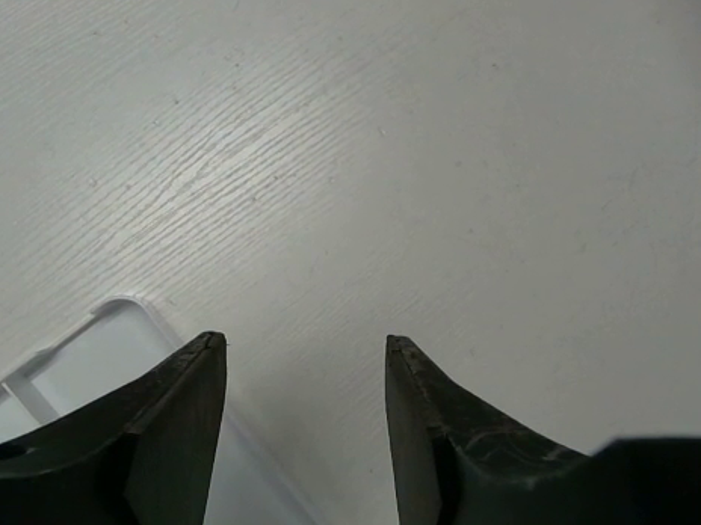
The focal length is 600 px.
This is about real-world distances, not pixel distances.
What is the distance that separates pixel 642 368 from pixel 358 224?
22.0 cm

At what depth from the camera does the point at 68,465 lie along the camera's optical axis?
2.56 inches

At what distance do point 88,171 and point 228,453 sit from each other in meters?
0.185

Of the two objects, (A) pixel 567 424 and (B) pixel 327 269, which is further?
(A) pixel 567 424

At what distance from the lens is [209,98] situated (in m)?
0.356

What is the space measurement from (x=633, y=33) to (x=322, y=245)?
265mm

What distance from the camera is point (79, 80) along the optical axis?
13.40 inches

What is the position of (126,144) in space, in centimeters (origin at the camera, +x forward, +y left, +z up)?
(34.4, 13.2, 7.0)

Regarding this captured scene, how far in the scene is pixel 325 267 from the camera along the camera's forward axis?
36.6 cm

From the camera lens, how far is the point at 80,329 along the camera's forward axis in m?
0.333

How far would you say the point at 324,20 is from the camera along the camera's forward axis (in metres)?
0.374

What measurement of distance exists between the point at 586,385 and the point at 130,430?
1.222 ft

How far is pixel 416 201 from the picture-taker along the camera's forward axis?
380mm

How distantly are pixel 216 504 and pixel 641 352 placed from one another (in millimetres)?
296

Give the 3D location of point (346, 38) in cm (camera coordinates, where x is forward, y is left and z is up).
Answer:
(37.6, 0.3, 14.1)

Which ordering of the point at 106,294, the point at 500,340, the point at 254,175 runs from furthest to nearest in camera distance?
the point at 500,340 → the point at 254,175 → the point at 106,294

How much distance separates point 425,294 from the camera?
0.378 metres

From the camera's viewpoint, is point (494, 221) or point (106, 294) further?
point (494, 221)

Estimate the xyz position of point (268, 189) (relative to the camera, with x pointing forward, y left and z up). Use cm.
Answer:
(36.1, 5.0, 4.4)

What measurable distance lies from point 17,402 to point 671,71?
0.475 metres

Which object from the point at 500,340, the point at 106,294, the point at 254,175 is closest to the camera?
the point at 106,294

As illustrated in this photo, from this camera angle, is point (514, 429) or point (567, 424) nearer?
point (514, 429)

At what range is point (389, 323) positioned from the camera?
37.2cm
